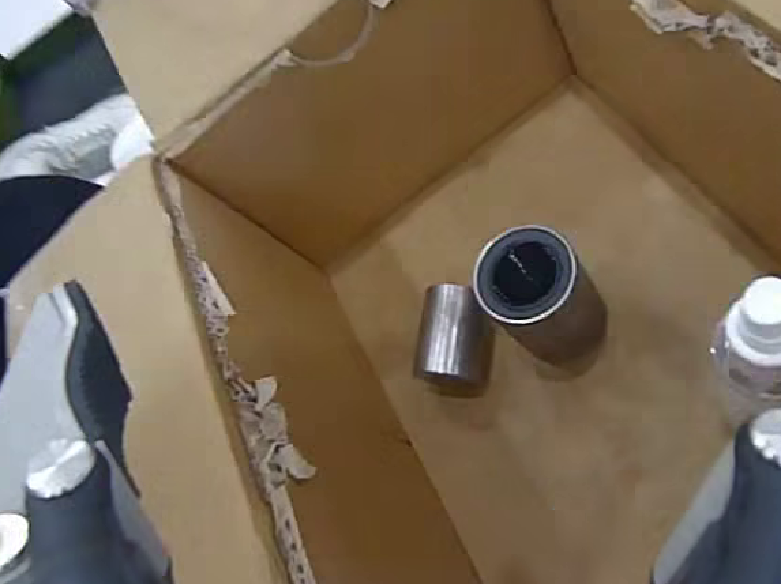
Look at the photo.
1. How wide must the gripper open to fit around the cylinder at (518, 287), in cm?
4.7
